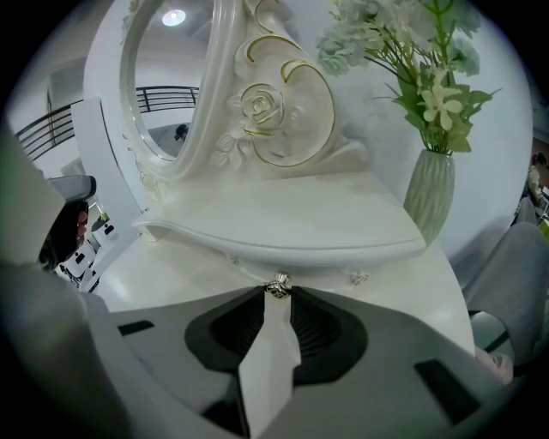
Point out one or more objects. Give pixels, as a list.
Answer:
- small metal drawer knob (276, 284)

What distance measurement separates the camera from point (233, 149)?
7.35 inches

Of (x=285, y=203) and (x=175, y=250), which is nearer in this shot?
(x=285, y=203)

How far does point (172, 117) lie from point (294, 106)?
0.321m

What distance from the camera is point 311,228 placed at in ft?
0.269

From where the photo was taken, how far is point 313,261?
0.066 meters

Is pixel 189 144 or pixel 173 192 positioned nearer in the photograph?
pixel 189 144

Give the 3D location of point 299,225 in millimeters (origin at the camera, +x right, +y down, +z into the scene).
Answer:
(16, 3, 88)

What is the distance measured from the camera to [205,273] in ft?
0.651

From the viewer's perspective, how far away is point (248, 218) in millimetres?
114

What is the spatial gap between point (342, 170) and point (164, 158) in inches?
17.27

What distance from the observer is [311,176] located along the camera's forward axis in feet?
0.549

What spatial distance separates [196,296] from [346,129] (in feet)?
1.001

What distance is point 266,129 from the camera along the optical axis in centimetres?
13.9

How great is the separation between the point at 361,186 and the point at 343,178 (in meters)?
0.029

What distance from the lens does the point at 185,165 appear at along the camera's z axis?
232 millimetres

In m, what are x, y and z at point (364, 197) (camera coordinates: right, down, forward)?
(0.075, -0.020, 0.097)

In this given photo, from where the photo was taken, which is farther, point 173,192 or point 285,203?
point 173,192
